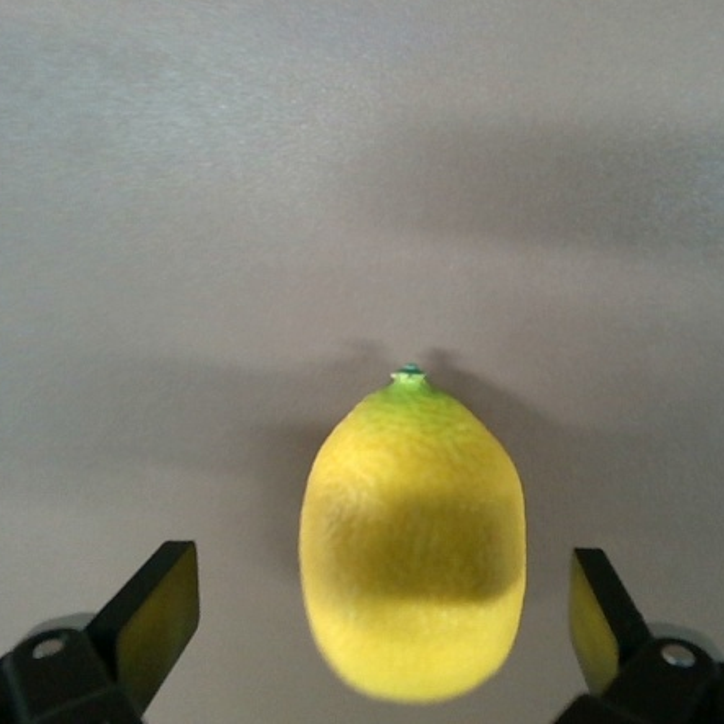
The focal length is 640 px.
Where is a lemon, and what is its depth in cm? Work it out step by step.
Location: (414, 507)
Endpoints: (299, 534), (523, 534)
Span in the image = 523 - 299 = 224 px
True span: about 5.8 cm
Distance = focal length * true span / span in the image = 640 * 5.8 / 224 = 16.6 cm
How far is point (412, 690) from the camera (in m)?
0.163
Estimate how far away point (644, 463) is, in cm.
20.2
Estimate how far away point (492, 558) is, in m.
0.155
